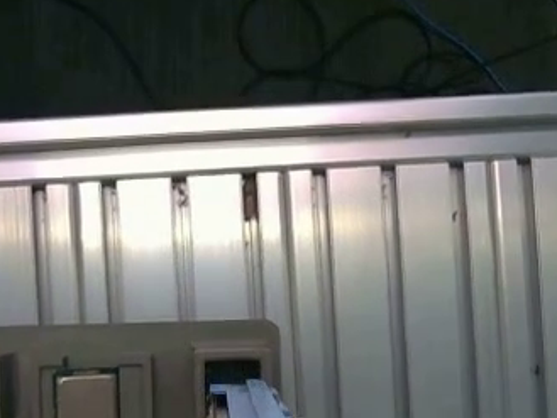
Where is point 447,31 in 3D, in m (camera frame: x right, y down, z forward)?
(0.310, -0.324, 1.320)

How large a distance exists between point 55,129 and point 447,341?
0.837 feet

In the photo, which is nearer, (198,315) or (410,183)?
(198,315)

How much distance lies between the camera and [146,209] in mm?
382

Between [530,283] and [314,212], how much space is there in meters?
0.134

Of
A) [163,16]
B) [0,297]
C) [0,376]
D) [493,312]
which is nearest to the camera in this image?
[0,376]

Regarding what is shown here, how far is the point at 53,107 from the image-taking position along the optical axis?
122.2 centimetres

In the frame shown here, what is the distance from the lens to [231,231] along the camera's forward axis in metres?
0.386

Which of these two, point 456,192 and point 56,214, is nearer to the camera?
point 56,214

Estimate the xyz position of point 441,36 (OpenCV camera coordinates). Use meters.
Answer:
(0.297, -0.315, 1.317)

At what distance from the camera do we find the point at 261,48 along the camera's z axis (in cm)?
127.5

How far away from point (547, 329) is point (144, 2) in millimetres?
1052

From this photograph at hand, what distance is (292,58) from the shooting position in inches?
50.37

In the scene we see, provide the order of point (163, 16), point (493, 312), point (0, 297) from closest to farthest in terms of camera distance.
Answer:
1. point (0, 297)
2. point (493, 312)
3. point (163, 16)

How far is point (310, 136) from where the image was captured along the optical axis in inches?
15.58

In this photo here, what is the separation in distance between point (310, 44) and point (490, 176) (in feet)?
3.032

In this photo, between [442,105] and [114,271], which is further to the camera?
[442,105]

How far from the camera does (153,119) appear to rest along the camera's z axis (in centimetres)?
38.8

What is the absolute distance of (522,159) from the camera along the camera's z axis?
411 millimetres

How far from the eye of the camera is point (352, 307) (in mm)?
387

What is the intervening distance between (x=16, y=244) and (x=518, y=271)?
0.290 metres

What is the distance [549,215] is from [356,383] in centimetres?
14.9

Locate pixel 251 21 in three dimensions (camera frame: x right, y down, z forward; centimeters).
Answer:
(-5.2, -34.0, 127.9)
